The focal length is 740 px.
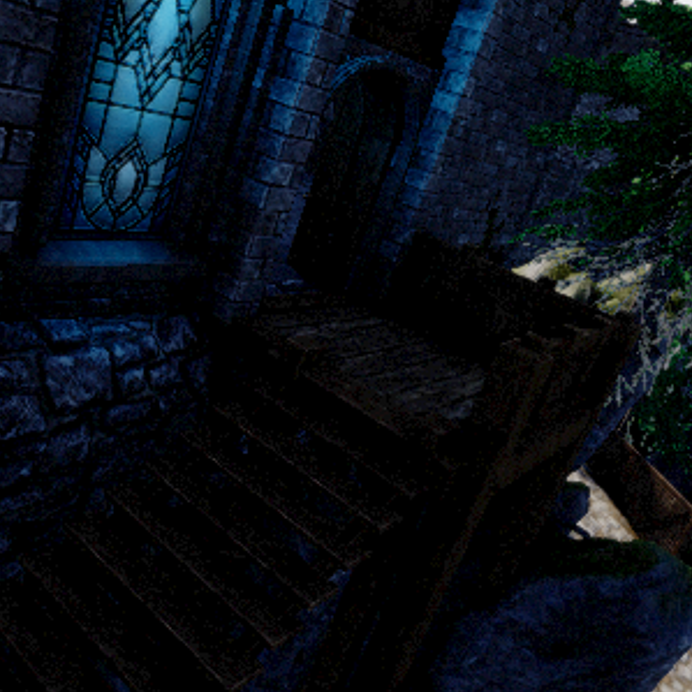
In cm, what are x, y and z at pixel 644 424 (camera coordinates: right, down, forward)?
(886, 229, 2354)

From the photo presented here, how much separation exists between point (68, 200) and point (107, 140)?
1.90ft

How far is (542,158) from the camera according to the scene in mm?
13193

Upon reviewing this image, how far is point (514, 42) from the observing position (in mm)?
10362

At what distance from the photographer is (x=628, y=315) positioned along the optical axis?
8319mm

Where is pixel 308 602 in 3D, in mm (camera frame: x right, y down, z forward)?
(-277, 1729, 5116)

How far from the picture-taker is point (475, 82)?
9.07 m

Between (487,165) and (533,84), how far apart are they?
4.64ft

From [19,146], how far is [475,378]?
5.53 m

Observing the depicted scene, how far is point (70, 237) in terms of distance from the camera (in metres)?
5.87

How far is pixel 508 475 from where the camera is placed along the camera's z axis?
6.69 m

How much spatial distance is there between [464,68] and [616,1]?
5.32 meters

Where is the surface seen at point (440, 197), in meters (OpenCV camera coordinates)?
(1.32, -2.16, 10.77)

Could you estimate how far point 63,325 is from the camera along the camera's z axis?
606 centimetres

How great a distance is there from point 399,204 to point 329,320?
6.33ft

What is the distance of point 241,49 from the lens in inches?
247

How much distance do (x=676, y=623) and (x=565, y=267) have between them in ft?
26.5

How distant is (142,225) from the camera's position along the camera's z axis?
645 centimetres
